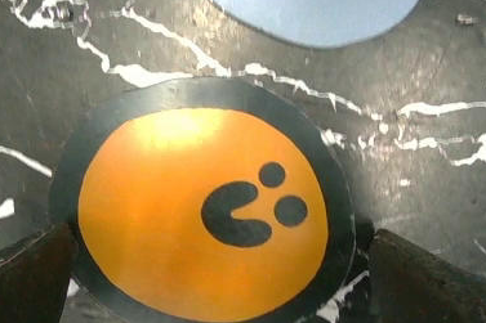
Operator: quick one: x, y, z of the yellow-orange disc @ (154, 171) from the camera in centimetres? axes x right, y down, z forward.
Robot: [-2.1, -0.1, 14.9]
